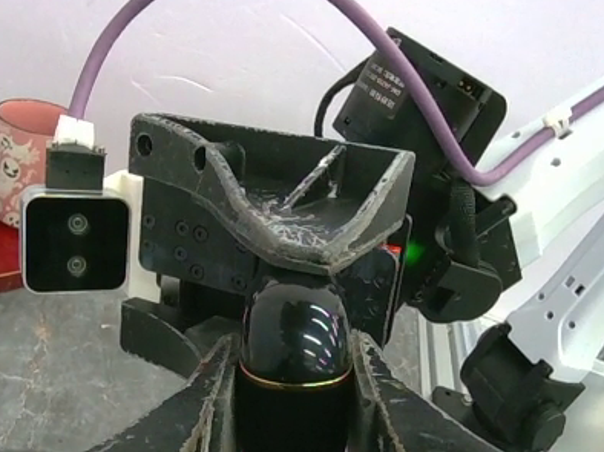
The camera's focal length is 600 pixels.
Query: Compute the depth of the charging case seen at (x=296, y=442) in camera coordinates.
A. 4 in
B. 2 in
Result: A. 4 in
Query: Compute the depth of the point at (x=140, y=43) in camera coordinates.
A. 29 in
B. 14 in
C. 59 in
D. 7 in
Result: A. 29 in
Query: Compute the depth of the point at (x=128, y=180) in camera coordinates.
A. 4 in
B. 17 in
C. 6 in
D. 10 in
Result: D. 10 in
Query: Compute the depth of the point at (x=388, y=127) in camera coordinates.
A. 20 in
B. 11 in
C. 39 in
D. 5 in
Result: B. 11 in
Query: Compute the depth of the point at (x=558, y=100) in camera coordinates.
A. 28 in
B. 9 in
C. 16 in
D. 5 in
Result: A. 28 in
